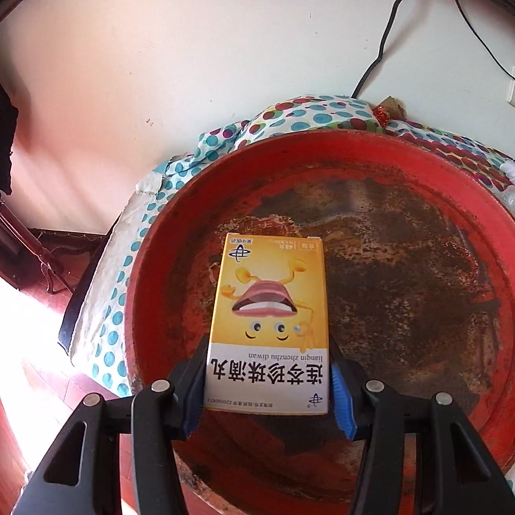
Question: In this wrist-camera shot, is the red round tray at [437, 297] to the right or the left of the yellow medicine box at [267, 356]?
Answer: right

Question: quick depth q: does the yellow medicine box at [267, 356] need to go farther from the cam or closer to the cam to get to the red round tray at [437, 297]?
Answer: farther

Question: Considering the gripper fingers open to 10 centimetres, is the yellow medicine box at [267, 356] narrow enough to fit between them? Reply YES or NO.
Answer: YES

